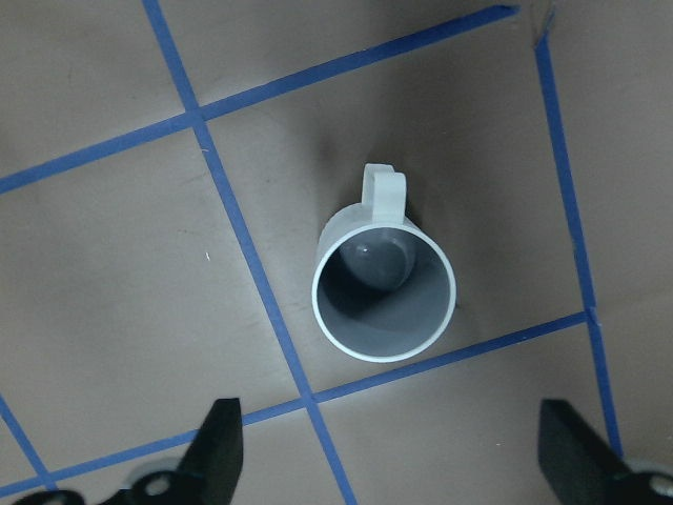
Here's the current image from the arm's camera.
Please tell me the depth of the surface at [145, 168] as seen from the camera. about 35.3 centimeters
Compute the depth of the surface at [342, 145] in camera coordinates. about 35.4 centimeters
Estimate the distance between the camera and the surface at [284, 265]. about 38.1 centimeters
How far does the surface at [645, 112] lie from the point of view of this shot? about 35.2 centimeters
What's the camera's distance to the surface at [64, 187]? about 35.5 centimeters
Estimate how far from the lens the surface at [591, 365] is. about 41.5 centimeters
